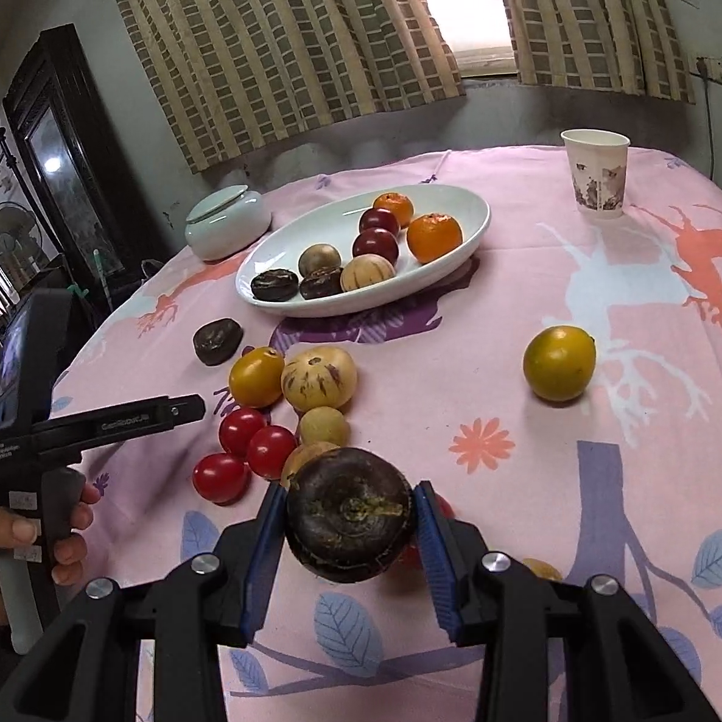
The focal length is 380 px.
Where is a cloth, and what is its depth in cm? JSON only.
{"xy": [631, 486], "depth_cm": 13.5}
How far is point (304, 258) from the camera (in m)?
0.329
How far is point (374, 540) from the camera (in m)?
0.100
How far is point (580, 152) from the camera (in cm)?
24.3
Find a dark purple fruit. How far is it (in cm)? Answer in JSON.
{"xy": [350, 514], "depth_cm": 10.3}
